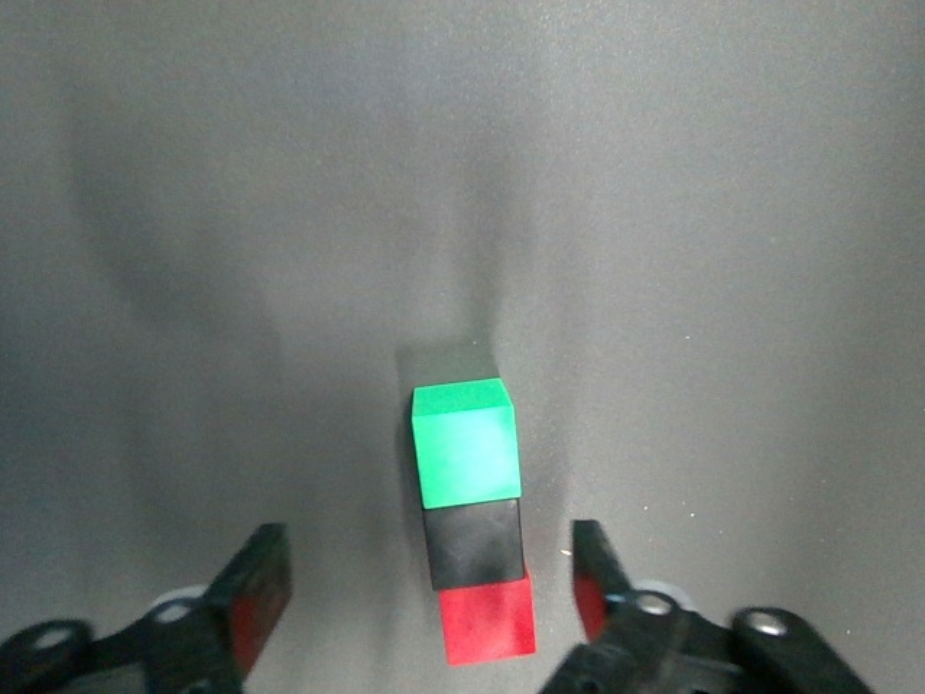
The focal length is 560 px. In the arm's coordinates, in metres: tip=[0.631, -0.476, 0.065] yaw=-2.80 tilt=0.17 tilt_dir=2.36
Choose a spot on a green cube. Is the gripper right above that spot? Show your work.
Green cube: pixel (464, 425)
Going straight down, the gripper lands at: (430, 517)
Gap right in the picture ≈ 0.012 m
Gap up in the picture ≈ 0.032 m
Picture right, in the arm's axes = (cos(yaw), sin(yaw)) = (cos(-2.80), sin(-2.80)) = (-0.942, -0.335)
Picture up, in the arm's axes = (-sin(yaw), cos(yaw)) = (0.335, -0.942)
Move = gap right * picture right + gap up * picture up = 0.012 * (-0.942, -0.335) + 0.032 * (0.335, -0.942) = (-0.001, -0.034) m
Goal = tip + move = (0.631, -0.476) + (-0.001, -0.034) = (0.630, -0.510) m
Length of the move = sqrt((-0.001)^2 + (-0.034)^2) = 0.034 m
Lined up (within 0.02 m)? 0.034 >= 0.02, so no
